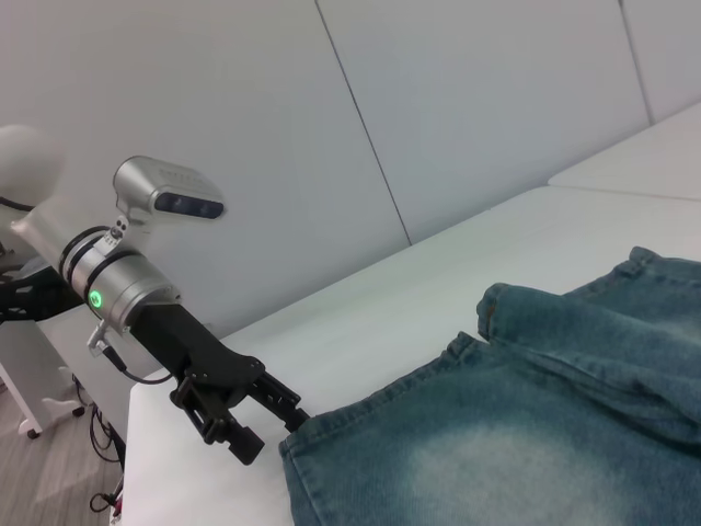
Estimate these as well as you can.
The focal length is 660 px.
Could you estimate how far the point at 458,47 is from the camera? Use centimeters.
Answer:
86.1 cm
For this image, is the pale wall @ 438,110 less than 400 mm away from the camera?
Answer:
no
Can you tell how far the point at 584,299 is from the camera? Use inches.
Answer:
21.2 in
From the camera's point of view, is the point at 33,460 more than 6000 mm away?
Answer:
no
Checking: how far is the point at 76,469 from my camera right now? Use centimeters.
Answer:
230.6 cm
